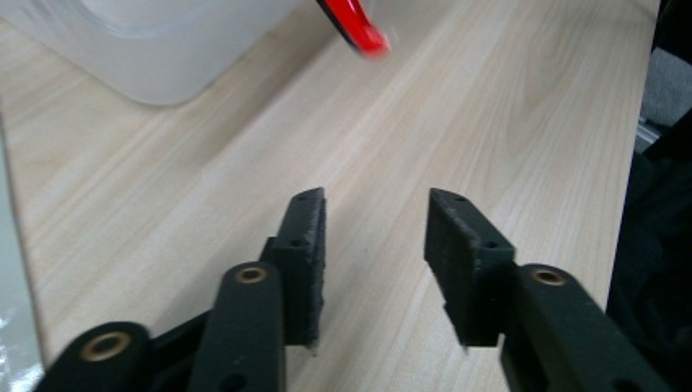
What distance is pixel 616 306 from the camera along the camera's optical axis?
0.716 ft

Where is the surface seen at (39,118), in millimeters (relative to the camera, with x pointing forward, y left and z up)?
(154, 134, 34)

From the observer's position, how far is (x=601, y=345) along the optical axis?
5.2cm

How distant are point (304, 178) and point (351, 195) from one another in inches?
0.92

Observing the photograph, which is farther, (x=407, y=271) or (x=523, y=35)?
(x=523, y=35)

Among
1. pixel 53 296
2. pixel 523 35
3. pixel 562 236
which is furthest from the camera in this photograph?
pixel 523 35

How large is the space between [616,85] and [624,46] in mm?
48

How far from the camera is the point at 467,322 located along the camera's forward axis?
2.99 inches

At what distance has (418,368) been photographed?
140 mm

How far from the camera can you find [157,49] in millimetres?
127

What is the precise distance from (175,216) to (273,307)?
103 mm

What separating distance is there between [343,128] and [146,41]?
0.093 metres

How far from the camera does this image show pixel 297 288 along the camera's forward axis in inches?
2.97

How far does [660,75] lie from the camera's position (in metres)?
1.325

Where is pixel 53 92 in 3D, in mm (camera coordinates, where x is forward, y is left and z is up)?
(160, 134, 47)

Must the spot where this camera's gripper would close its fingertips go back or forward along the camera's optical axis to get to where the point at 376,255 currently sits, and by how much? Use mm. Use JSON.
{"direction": "forward", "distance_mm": 43}

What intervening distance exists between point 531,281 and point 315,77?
0.159m

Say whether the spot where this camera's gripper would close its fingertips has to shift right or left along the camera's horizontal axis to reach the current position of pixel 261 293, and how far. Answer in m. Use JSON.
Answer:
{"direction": "left", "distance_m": 0.025}

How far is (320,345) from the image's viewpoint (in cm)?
13.6

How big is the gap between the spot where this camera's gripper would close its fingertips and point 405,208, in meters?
0.059

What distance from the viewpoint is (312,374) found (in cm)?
13.2

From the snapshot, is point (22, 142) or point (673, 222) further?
point (673, 222)

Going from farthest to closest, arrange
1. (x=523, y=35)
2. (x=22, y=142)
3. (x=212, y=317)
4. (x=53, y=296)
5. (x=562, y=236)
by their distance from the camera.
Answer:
(x=523, y=35) > (x=562, y=236) > (x=22, y=142) > (x=53, y=296) > (x=212, y=317)

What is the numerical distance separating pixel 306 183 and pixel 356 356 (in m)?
0.077

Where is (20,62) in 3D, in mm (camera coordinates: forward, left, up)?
(163, 151, 62)

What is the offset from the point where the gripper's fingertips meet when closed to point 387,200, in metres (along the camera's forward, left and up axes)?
(0.056, -0.010, 0.006)

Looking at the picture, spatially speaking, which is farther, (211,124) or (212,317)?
(211,124)
